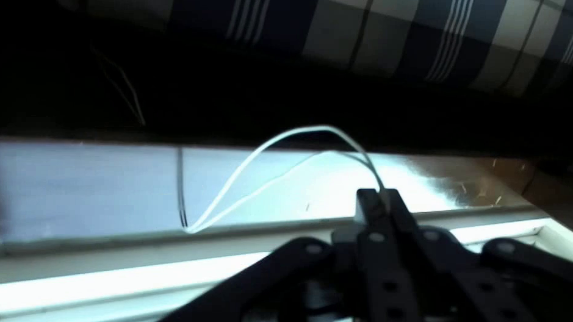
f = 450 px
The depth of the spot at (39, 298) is 31.9 centimeters.
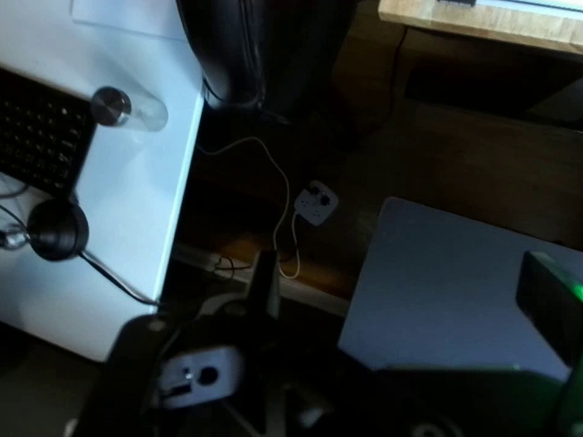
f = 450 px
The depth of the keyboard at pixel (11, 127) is 58.6 centimeters.
